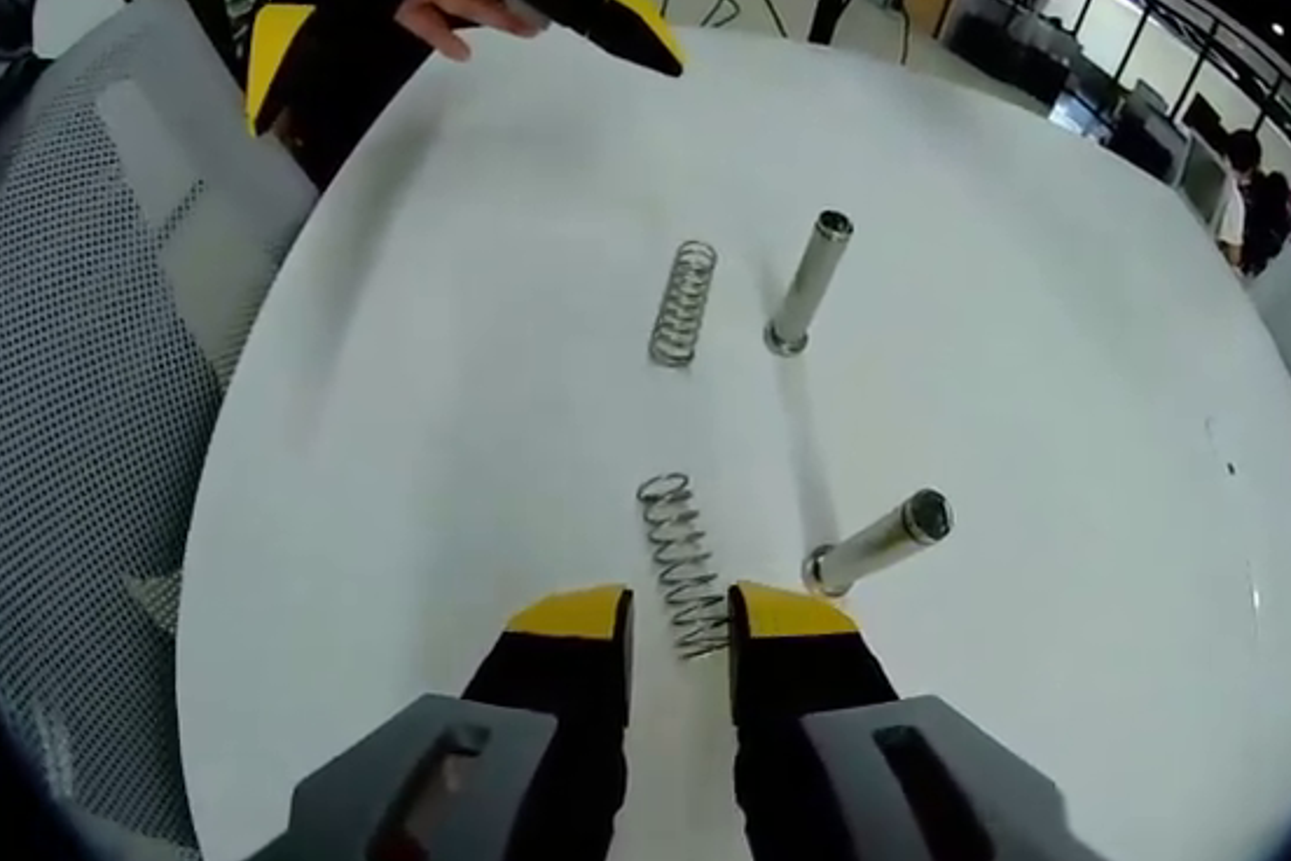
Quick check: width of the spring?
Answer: 16 millimeters
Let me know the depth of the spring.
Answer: 135 millimeters
